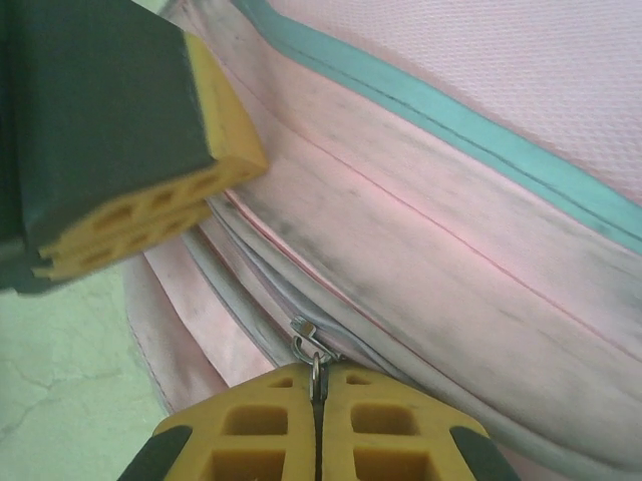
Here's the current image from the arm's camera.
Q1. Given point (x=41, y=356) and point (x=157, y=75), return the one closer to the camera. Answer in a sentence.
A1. Point (x=157, y=75) sits closer.

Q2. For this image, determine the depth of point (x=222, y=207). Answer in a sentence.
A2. It's roughly 11.3 centimeters from the lens.

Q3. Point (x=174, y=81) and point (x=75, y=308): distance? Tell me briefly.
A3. Straight line: 23.6 centimeters.

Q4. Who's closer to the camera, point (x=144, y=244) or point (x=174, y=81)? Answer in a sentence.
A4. Point (x=174, y=81) is closer.

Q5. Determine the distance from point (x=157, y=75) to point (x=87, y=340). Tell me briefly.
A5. Just about 22.7 centimeters.

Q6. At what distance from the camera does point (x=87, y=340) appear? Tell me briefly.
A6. Looks like 25.2 centimeters.

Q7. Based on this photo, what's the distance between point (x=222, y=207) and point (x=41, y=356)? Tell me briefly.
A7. Looks like 23.4 centimeters.

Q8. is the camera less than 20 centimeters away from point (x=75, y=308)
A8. no

